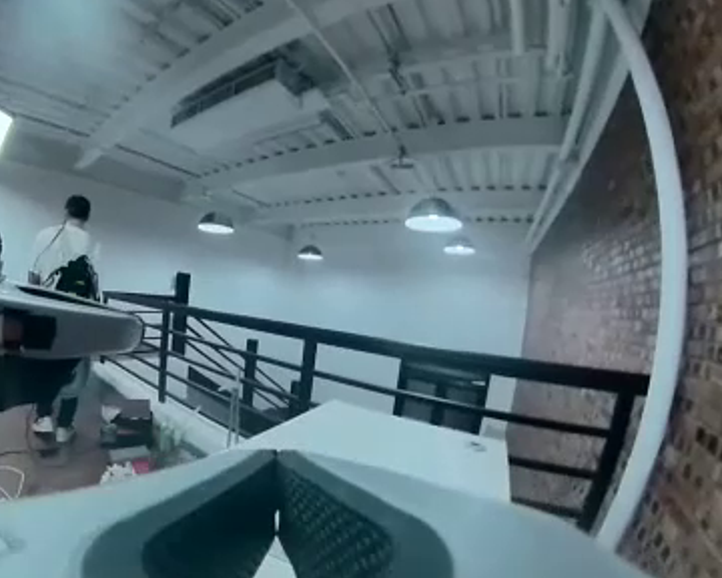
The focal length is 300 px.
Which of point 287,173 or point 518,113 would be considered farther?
point 287,173

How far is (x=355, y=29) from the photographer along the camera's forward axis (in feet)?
5.827

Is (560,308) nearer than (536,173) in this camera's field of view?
Yes

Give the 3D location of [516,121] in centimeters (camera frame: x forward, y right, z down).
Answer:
(270.4, 154.0, -156.2)

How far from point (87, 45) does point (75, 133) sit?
6.192 feet

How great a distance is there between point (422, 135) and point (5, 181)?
5122mm

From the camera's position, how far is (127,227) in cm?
372.8

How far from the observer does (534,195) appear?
14.792ft

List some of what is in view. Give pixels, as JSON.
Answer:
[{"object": "person", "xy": [67, 253]}]

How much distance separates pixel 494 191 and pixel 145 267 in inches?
223.99

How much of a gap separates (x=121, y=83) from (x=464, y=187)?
15.345ft

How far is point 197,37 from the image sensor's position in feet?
5.424

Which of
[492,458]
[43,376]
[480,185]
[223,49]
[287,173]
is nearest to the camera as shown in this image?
[43,376]

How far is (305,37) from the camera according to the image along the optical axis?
1.826 metres

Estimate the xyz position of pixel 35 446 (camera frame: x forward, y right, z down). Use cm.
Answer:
(112.9, -209.7, 108.8)

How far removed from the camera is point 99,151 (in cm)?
257.8

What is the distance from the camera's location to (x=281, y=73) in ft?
6.310

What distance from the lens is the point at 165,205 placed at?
426.9 cm
